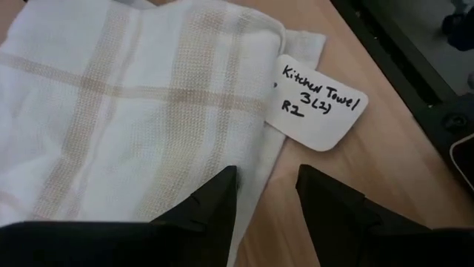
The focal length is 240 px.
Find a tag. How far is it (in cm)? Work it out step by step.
Position in the image: (315, 105)
Edges: (274, 89), (350, 127)
Span in the image = √((350 - 274)² + (127 - 89)²) = 85 px
Actual span ≈ 3.7 cm
Distance from the camera = focal length · actual span / span in the image = 240 · 3.7 / 85 = 10.4 cm
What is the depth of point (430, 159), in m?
0.092
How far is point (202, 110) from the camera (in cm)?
11.6
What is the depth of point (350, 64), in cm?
11.2
